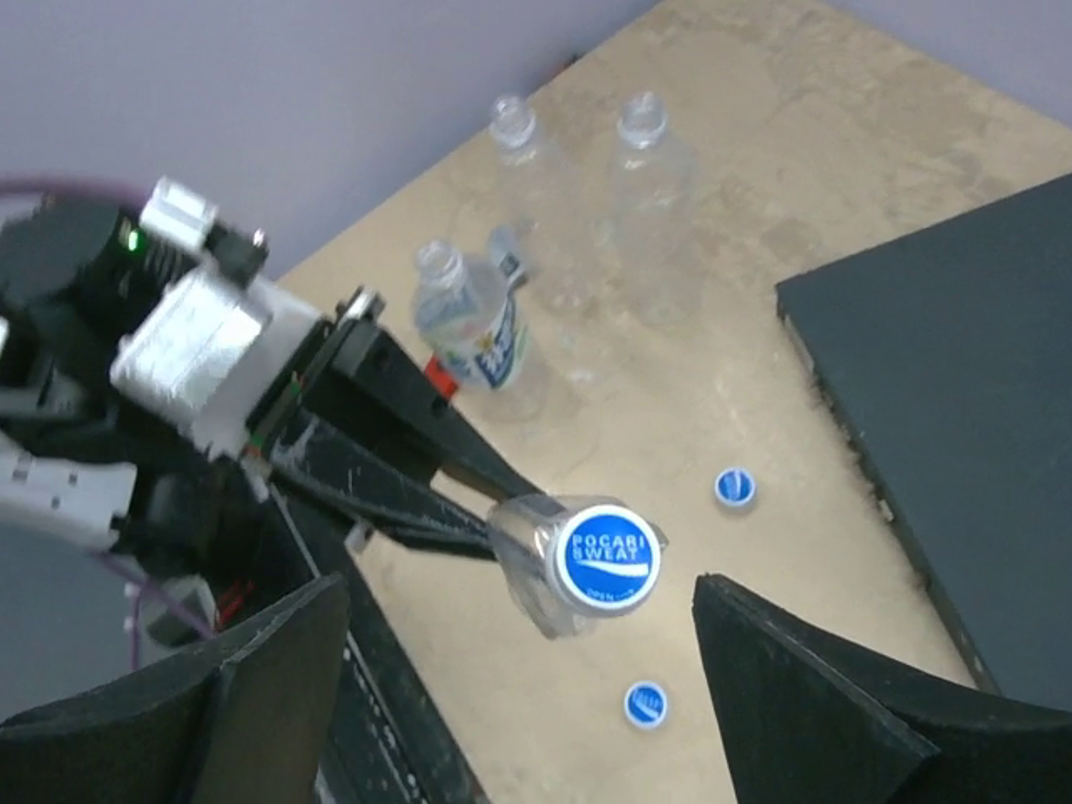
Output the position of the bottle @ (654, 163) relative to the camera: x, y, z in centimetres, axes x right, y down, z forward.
(8.2, -16.7, 49.0)

